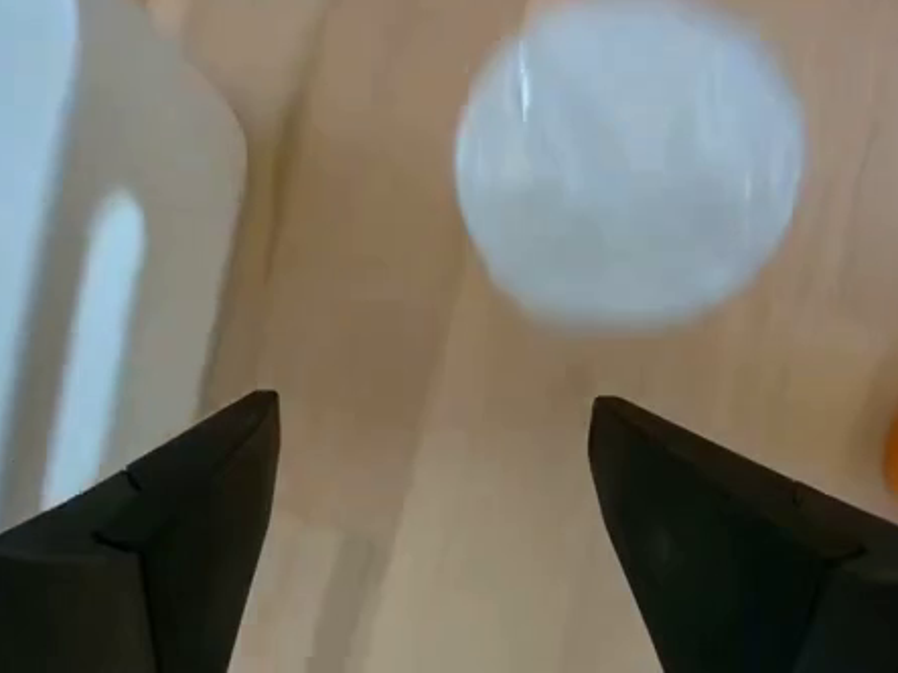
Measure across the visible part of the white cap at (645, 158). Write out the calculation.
Actual span ≈ 4.3 cm
Opposite edges: (457, 158), (803, 158)
Span in the image = 803 - 457 = 346 px
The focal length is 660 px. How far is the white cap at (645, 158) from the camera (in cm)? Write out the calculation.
Distance = focal length × actual span / span in the image = 660 × 4.3 / 346 = 8.2 cm
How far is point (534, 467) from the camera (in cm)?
15.5
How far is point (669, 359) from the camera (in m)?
0.148
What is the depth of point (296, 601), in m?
0.167
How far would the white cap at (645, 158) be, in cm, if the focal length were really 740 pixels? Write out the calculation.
Distance = focal length × actual span / span in the image = 740 × 4.3 / 346 = 9.2 cm
